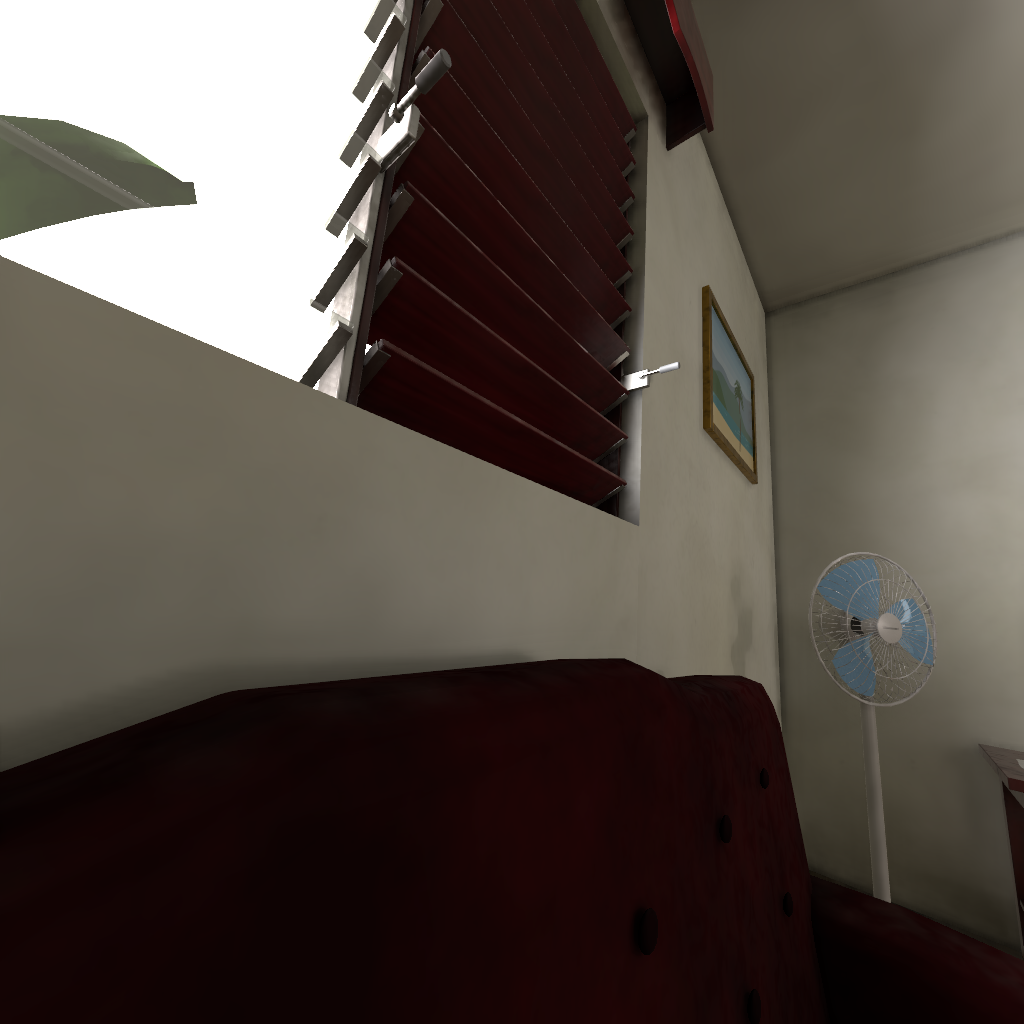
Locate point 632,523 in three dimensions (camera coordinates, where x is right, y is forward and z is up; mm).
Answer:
(248, 878, -24)

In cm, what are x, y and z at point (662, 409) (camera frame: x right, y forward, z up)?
(35.7, 101.3, 24.3)

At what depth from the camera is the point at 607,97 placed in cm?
99.2

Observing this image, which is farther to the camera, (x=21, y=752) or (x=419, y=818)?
(x=21, y=752)

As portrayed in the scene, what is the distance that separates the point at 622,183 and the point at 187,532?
1146 millimetres

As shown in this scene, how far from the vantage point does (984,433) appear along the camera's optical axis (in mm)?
1675

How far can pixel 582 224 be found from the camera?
2.818 ft

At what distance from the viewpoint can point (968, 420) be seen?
67.39 inches

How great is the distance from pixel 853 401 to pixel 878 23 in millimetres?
1287

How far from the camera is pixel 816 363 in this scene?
209.7 cm

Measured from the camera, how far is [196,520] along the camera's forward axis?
11.69 inches

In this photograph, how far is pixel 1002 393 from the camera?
1.67 m

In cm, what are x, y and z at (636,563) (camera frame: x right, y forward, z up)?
(24.6, 84.5, -10.2)

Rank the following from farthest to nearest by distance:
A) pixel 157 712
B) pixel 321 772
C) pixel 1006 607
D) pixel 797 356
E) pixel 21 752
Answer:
pixel 797 356 > pixel 1006 607 > pixel 157 712 > pixel 21 752 > pixel 321 772

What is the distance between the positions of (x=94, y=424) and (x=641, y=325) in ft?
3.15

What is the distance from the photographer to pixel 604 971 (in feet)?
0.85

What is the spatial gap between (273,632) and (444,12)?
800mm

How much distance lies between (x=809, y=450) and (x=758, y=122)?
1324 mm

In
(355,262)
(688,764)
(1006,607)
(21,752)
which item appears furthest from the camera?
(1006,607)

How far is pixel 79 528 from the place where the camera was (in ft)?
0.83

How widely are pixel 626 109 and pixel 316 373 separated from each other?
110.7cm

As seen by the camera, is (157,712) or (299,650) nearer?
(157,712)
